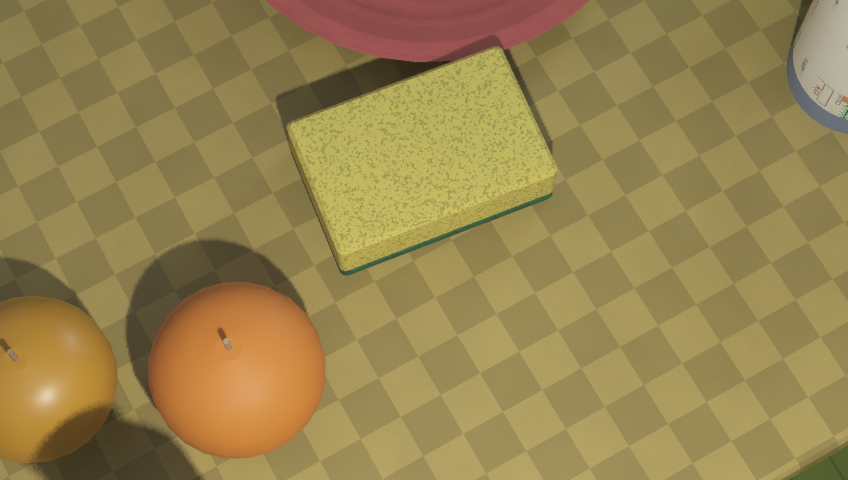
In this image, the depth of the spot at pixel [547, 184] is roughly 76cm.
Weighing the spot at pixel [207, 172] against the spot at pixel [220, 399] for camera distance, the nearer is the spot at pixel [220, 399].
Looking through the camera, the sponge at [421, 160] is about 75cm away.
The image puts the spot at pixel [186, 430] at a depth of 69cm.
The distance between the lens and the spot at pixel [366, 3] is 80cm.
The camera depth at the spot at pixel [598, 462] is 74cm.
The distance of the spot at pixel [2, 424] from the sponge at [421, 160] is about 21cm.
